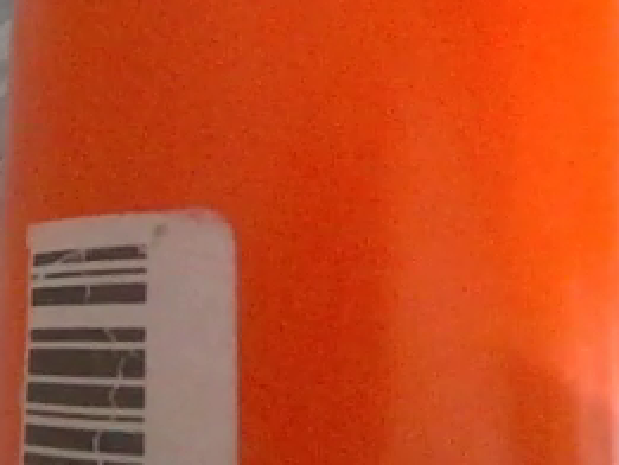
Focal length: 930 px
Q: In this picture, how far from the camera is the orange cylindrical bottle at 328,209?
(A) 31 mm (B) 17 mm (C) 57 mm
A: (C) 57 mm
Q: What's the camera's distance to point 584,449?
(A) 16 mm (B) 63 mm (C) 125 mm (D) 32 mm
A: (B) 63 mm
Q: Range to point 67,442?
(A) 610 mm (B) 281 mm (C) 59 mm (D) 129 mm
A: (C) 59 mm
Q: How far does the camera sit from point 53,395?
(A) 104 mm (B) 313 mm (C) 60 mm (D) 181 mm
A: (C) 60 mm
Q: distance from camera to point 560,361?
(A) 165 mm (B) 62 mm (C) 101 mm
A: (B) 62 mm
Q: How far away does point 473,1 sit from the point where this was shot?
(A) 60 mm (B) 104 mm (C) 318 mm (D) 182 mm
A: (A) 60 mm
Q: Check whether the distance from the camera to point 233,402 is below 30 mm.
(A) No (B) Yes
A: (A) No
